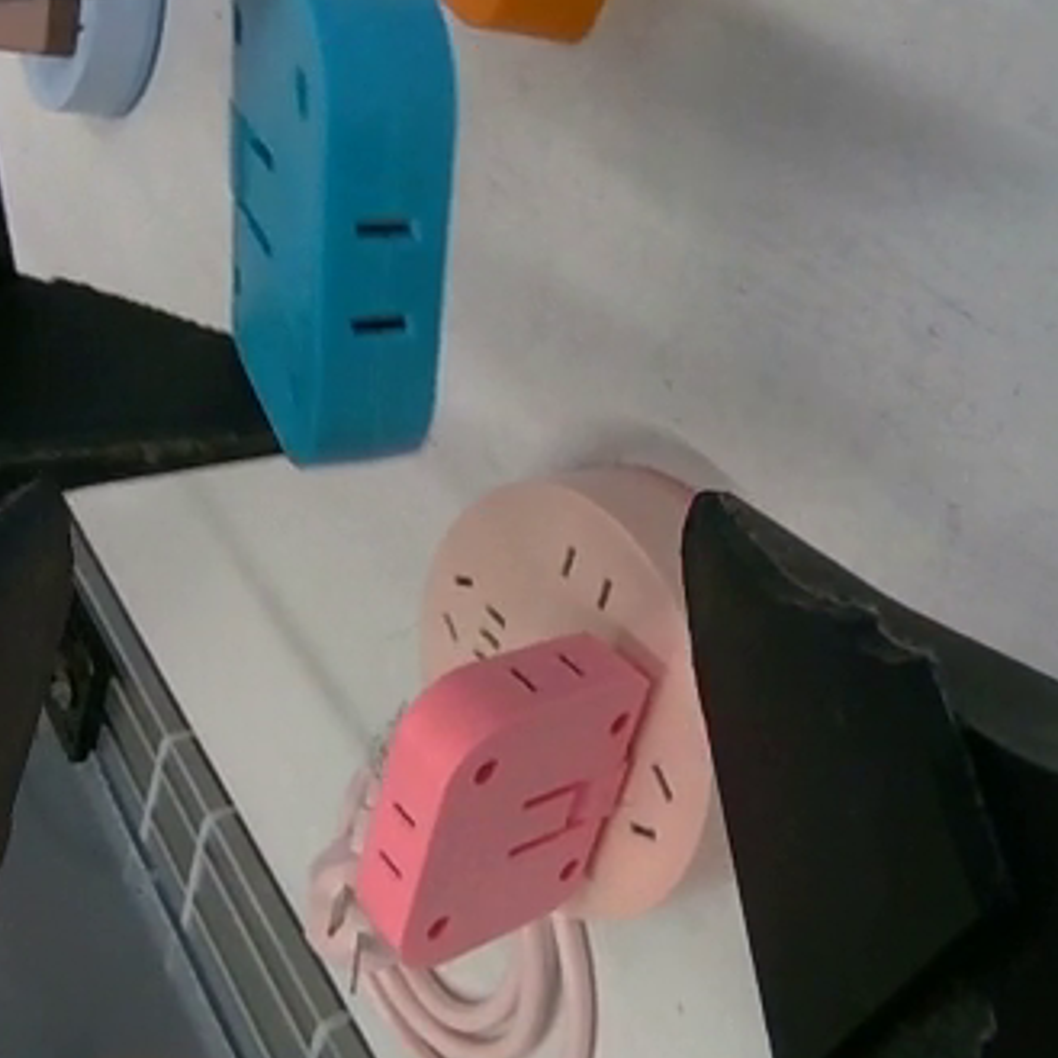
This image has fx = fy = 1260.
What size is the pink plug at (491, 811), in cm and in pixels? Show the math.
Actual size ~ 6.9 cm
Edges: (441, 962), (547, 645)
Size in pixels = sqrt((547 - 441)**2 + (962 - 645)**2) = 334 px
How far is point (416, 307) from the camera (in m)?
0.153
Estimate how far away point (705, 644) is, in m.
0.137
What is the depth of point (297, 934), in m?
0.461
